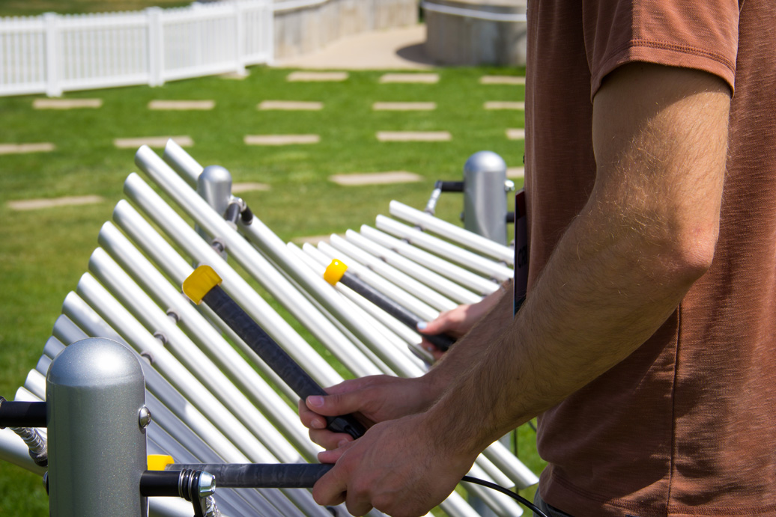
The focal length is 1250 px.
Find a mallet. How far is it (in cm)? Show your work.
Position in the image: (261, 343)
Opposite edges: (191, 274), (357, 437)
Span in the image = sqrt((357 - 191)^2 + (437 - 274)^2) = 233 px
Physical span: about 29.5 cm
Distance = focal length * physical span / span in the image = 1250 * 29.5 / 233 = 158.3 cm
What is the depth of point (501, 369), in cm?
137.5
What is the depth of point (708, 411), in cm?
143.6
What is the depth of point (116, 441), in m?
1.27
